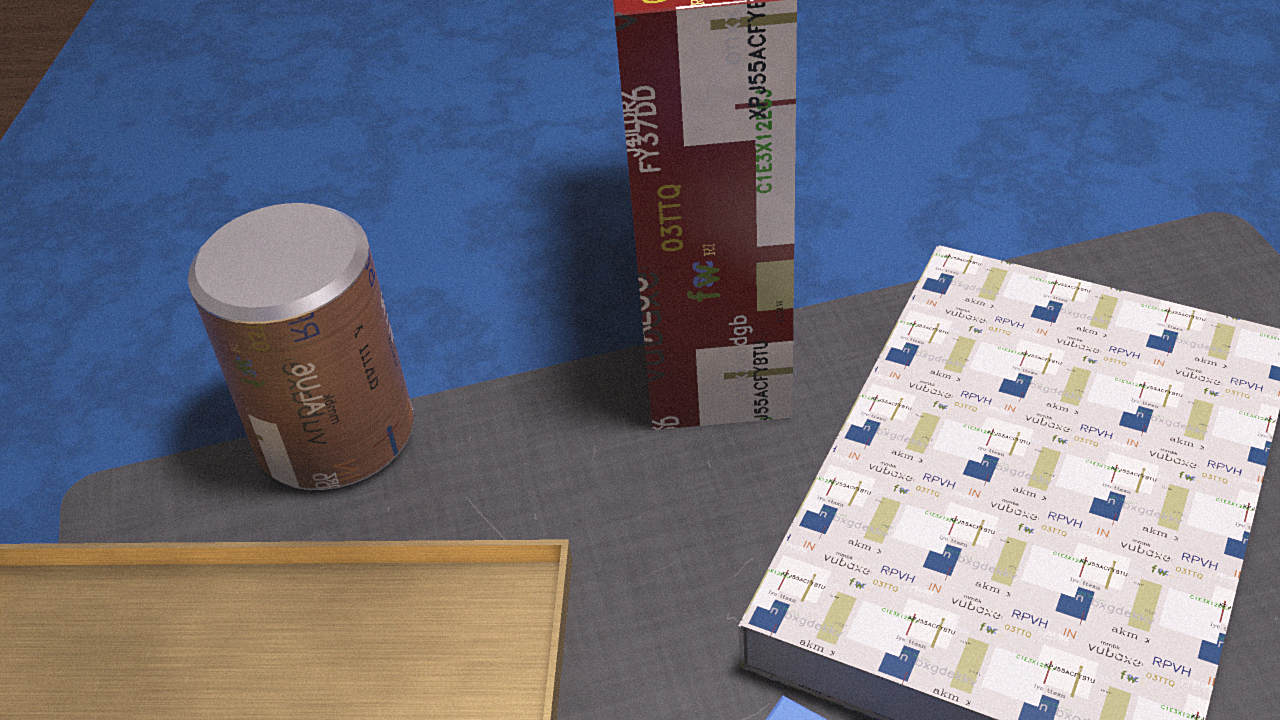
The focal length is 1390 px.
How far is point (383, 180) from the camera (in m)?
0.79
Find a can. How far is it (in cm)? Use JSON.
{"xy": [304, 343], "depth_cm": 55.7}
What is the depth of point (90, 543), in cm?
59.0
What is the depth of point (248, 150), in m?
0.82
